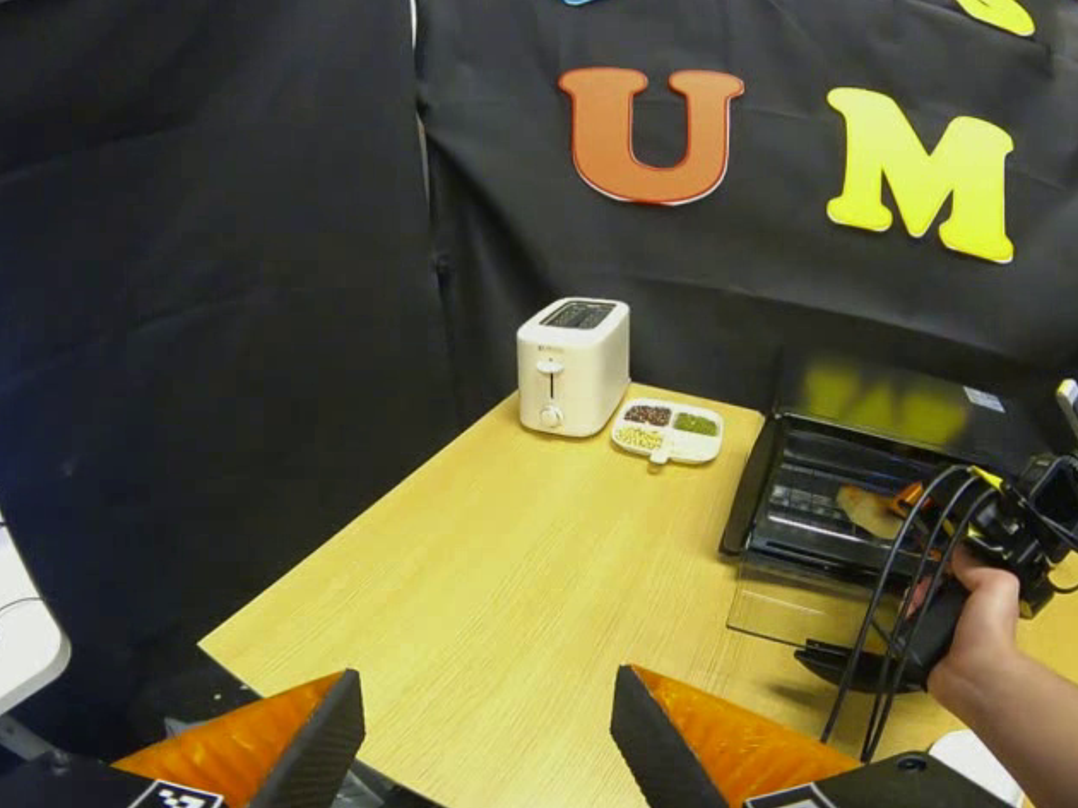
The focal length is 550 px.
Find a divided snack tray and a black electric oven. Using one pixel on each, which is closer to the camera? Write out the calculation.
Divided snack tray: at (668, 428), depth ~ 77.7 cm
Black electric oven: at (885, 413), depth ~ 44.1 cm
Depths: 44.1 < 77.7
Closer: black electric oven
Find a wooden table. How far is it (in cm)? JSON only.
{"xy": [478, 576], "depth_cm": 52.9}
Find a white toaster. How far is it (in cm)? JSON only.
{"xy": [572, 363], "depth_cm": 70.8}
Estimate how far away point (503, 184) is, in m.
0.919
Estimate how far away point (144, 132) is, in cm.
47.8
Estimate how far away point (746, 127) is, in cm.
72.4
